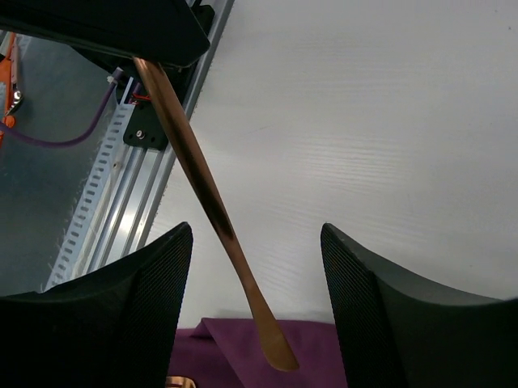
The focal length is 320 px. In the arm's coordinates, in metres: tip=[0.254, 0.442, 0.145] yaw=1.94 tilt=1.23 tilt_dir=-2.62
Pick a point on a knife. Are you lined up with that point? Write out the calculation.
Knife: pixel (202, 186)
Spot straight below the gripper: (254, 231)
Error right in the picture ≈ -0.005 m
Error up in the picture ≈ 0.012 m
Picture right, in the arm's axes = (cos(yaw), sin(yaw)) = (cos(1.94), sin(1.94)) = (-0.361, 0.933)
Picture up, in the arm's axes = (-sin(yaw), cos(yaw)) = (-0.933, -0.361)
Move = error right × picture right + error up × picture up = -0.005 × (-0.361, 0.933) + 0.012 × (-0.933, -0.361) = (-0.009, -0.009) m
New position = tip + move = (0.254, 0.442) + (-0.009, -0.009) = (0.245, 0.433) m
Length of the move = √((-0.009)² + (-0.009)²) = 0.013 m
Lined up (within 0.02 m)? 0.013 < 0.02, so yes
